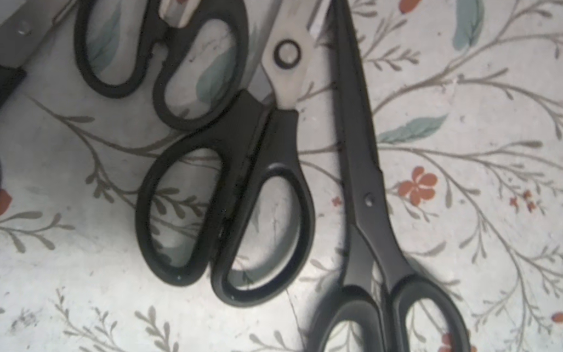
Of the two, the spot at 454,331 and the spot at 73,51, which one is farther back? Answer in a sentence.
Answer: The spot at 454,331 lies farther out.
Does the spot at 522,313 lie farther from the camera than the spot at 17,15?
Answer: yes
From this vantage point, how far off is the spot at 216,83? Tell me briefly.
Answer: Approximately 13.4 cm.
What's nearer the camera in this picture, the spot at 536,270 or the spot at 33,73? Answer in a sentence.
Answer: The spot at 33,73 is closer.
how far between the spot at 17,15 and the spot at 522,313
Tell me briefly.
Answer: Looks like 23.2 cm.
